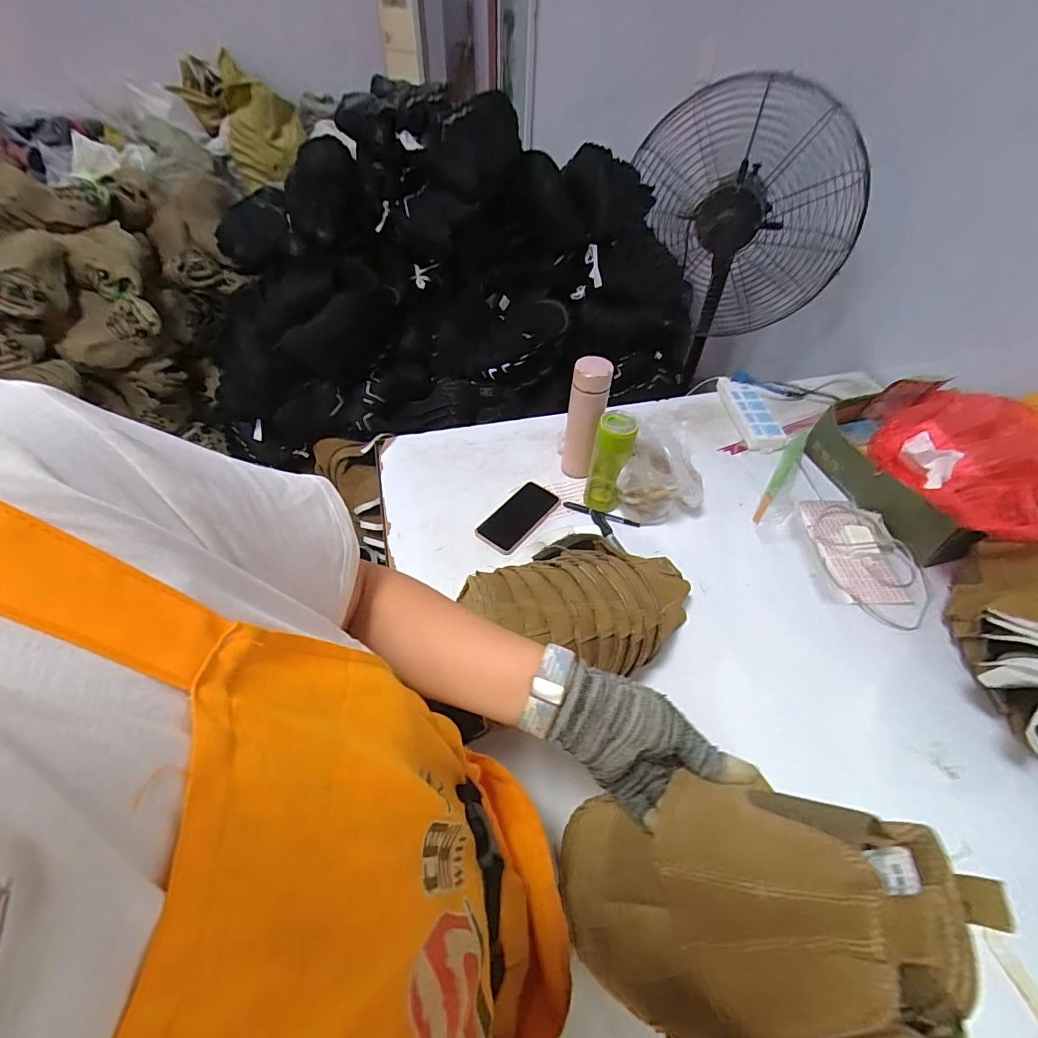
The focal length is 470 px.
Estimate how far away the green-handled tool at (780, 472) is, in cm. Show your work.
Edges: (803, 431), (758, 523)
Real size across the view ≈ 21.0 cm
Apparent size = √((803 - 758)² + (523 - 431)²) = 102 px
Depth = focal length · real size / apparent size = 470 · 21.0 / 102 = 96.8 cm
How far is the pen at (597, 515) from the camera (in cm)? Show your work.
Edges: (562, 505), (639, 527)
Real size across the view ≈ 14.7 cm
Apparent size = √((639 - 562)² + (527 - 505)²) = 80 px
Depth = focal length · real size / apparent size = 470 · 14.7 / 80 = 86.4 cm
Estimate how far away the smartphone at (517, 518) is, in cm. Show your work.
Edges: (489, 544), (545, 488)
Real size across the view ≈ 14.3 cm
Apparent size = √((545 - 489)² + (544 - 488)²) = 79 px
Depth = focal length · real size / apparent size = 470 · 14.3 / 79 = 85.1 cm
